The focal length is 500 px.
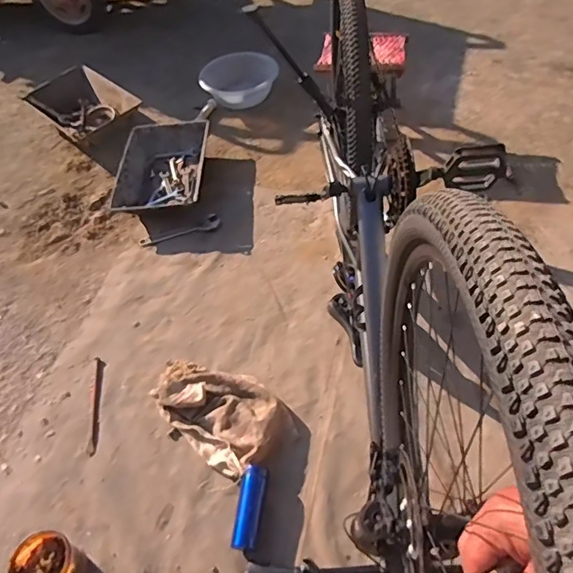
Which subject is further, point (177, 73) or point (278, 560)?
point (177, 73)

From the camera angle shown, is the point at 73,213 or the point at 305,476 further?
the point at 73,213

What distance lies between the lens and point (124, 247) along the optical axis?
1.71m

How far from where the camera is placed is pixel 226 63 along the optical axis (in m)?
2.12

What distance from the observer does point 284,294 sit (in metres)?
1.56

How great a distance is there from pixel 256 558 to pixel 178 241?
1.04 metres

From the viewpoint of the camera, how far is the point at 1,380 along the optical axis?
1.43 m

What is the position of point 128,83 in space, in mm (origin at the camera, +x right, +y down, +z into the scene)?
(-826, -1058, 2600)

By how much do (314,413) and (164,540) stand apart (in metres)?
0.46

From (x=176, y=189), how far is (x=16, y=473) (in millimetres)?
1043

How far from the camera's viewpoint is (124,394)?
54.31 inches

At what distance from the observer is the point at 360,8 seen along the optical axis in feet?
3.27

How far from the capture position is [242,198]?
1821 millimetres

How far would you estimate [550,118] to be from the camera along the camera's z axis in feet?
6.33

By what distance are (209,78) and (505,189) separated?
1.26m

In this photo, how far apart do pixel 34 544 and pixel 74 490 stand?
7.63 inches

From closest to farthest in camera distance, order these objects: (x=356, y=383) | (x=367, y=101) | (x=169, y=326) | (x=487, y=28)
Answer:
(x=367, y=101) → (x=356, y=383) → (x=169, y=326) → (x=487, y=28)

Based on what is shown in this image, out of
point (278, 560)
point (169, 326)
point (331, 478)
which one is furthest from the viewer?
point (169, 326)

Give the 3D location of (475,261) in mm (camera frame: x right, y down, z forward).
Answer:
(116, -15, 307)

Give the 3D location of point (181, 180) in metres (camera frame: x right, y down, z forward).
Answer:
(-0.392, -0.397, 1.865)

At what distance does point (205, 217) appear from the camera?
1783mm

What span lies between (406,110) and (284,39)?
94.5cm
